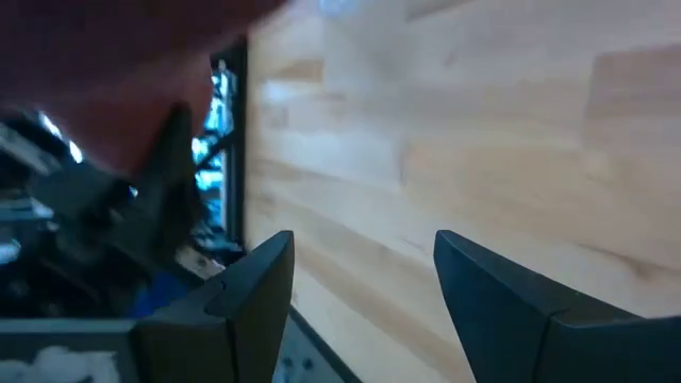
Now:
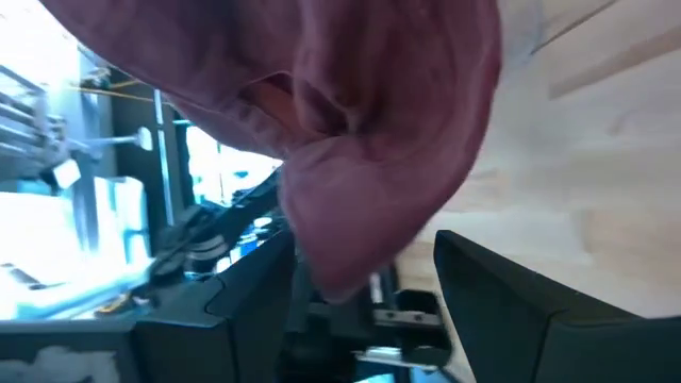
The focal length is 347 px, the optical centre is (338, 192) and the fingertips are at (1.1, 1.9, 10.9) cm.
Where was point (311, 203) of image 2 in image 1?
out of view
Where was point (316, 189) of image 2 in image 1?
out of view
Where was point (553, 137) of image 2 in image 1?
[400, 62]
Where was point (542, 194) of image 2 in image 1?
[376, 121]
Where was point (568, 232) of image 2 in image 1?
[389, 162]
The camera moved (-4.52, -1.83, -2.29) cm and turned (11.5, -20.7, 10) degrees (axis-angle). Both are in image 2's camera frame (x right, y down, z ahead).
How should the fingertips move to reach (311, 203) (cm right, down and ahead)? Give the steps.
Match in image 1: out of view, so can't triangulate
Depth ≈ 9.8 cm
Right of the camera = (x − centre x) × depth / focal length = (311 − 338) × 9.8 / 347 = -0.8 cm
Down from the camera = (y − centre y) × depth / focal length = (203 − 192) × 9.8 / 347 = 0.3 cm
From the fingertips = (right, down, depth) − fingertips = (-0.8, 0.3, 9.8) − (1.1, 1.9, 10.9) = (-1.9, -1.6, -1.1) cm
Between the fingers? no
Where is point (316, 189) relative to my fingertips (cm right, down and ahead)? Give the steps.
Match in image 1: out of view, so can't triangulate
Depth ≈ 9.9 cm
Right of the camera = (x − centre x) × depth / focal length = (316 − 338) × 9.9 / 347 = -0.6 cm
Down from the camera = (y − centre y) × depth / focal length = (189 − 192) × 9.9 / 347 = -0.1 cm
From the fingertips = (right, down, depth) − fingertips = (-0.6, -0.1, 9.9) − (1.1, 1.9, 10.9) = (-1.7, -2.0, -1.0) cm
Between the fingers? no
